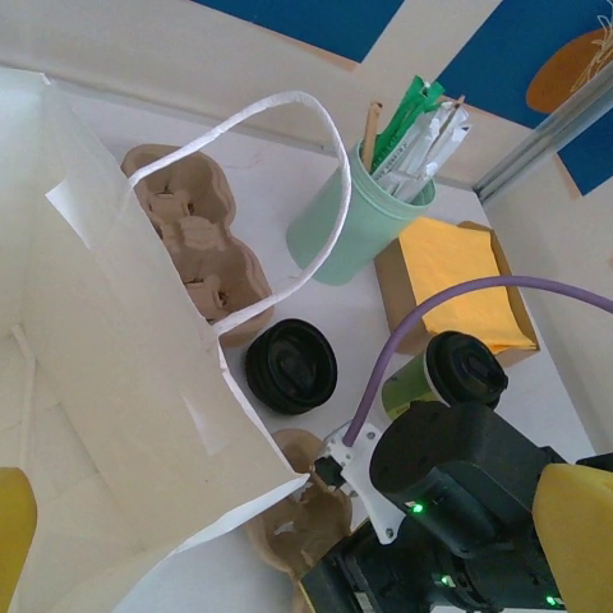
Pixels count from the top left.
If the takeout coffee and the loose black lid got mixed up and traded places, where would the loose black lid sit relative to the takeout coffee afterward, left or right?
right
Viewed in portrait after a clockwise quarter-turn, does the takeout coffee lie toward the top or bottom?
bottom
